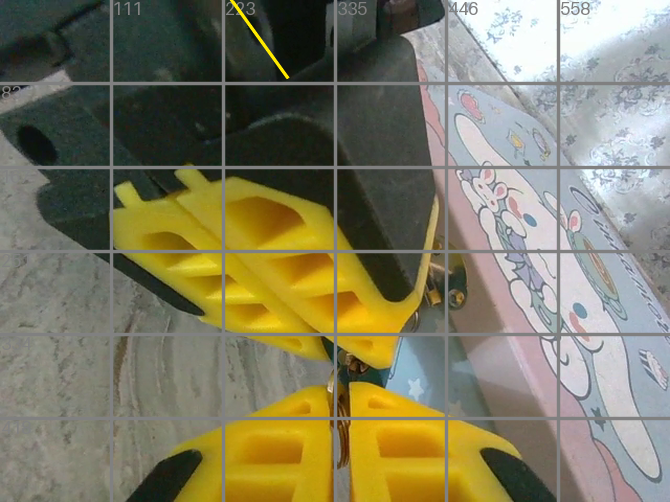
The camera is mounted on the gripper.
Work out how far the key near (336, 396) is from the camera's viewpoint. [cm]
8.5
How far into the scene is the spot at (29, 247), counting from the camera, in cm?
12.0
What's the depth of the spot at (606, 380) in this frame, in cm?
11.9
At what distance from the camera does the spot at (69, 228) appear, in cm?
6.5
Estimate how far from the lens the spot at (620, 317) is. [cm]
14.8
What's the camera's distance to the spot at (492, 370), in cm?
10.3
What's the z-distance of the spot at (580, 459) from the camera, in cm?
9.3
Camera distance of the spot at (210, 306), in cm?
8.2
